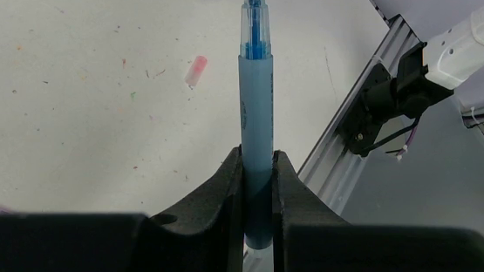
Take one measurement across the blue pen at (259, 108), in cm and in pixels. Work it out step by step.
Physical span ≈ 1.0 cm
Edges: (240, 108), (272, 108)
Apparent span = 272 - 240 = 32 px
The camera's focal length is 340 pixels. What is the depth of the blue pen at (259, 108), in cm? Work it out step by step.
Distance = focal length * physical span / apparent span = 340 * 1.0 / 32 = 10.6 cm
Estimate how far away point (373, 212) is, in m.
0.54
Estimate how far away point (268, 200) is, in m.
0.12
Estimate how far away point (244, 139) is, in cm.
11.4
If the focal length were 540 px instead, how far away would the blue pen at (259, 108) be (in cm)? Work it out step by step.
Distance = focal length * physical span / apparent span = 540 * 1.0 / 32 = 16.9 cm
